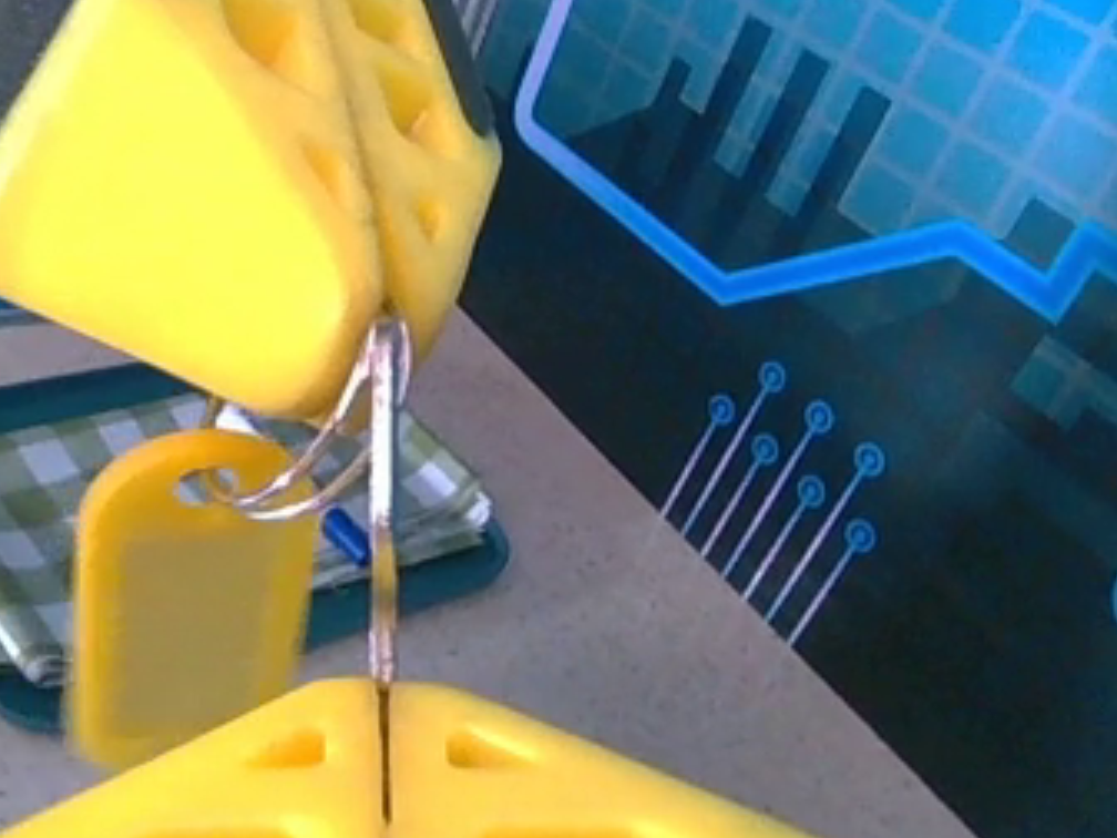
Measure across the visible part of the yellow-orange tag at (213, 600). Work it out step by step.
Physical size ≈ 2.4 cm
Edges: (76, 594), (308, 605)
Apparent size = sqrt((308 - 76)^2 + (605 - 594)^2) = 232 px
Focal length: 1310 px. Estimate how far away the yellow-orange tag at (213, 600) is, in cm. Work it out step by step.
Distance = focal length * physical size / apparent size = 1310 * 2.4 / 232 = 13.6 cm
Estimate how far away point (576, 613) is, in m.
0.719
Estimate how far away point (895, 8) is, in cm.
67.9
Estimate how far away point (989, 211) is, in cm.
64.4
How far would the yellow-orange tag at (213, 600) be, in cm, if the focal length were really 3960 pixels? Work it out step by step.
Distance = focal length * physical size / apparent size = 3960 * 2.4 / 232 = 41.0 cm
